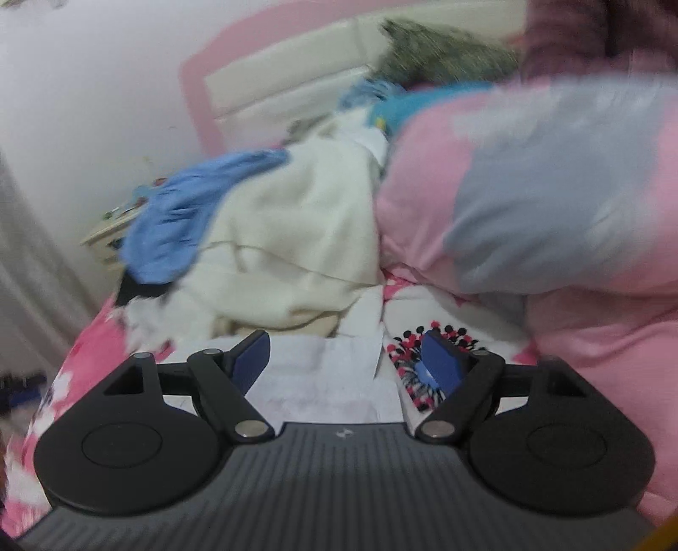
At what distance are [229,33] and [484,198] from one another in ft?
4.091

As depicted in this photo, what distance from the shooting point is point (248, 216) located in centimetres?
38.9

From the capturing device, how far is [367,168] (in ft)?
1.321

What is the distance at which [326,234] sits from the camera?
40.2 cm

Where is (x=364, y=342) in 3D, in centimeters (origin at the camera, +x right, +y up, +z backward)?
(2.4, -9.4, -35.4)

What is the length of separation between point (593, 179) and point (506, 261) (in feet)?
0.271

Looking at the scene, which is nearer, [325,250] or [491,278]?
[491,278]

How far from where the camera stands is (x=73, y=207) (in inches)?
47.04

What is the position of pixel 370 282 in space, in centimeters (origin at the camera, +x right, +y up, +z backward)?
(3.6, -2.8, -40.9)

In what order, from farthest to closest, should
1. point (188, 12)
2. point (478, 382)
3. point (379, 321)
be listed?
point (188, 12) → point (379, 321) → point (478, 382)

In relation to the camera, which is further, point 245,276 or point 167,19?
point 167,19

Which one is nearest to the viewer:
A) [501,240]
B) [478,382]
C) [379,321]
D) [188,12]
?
[478,382]

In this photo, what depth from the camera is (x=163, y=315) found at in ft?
1.410

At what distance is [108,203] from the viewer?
1.415 metres

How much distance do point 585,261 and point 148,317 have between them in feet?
1.913

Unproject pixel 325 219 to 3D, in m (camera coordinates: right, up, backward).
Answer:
(-0.023, 0.053, -0.408)

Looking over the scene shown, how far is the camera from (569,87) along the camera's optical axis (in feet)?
0.508

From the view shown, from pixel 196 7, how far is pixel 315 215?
1.218 meters

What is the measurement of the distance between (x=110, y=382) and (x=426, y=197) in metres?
0.256

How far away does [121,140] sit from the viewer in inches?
49.98

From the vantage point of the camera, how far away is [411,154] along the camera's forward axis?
296 millimetres

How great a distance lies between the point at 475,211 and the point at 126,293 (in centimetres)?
60.2

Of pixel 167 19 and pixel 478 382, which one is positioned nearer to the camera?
pixel 478 382
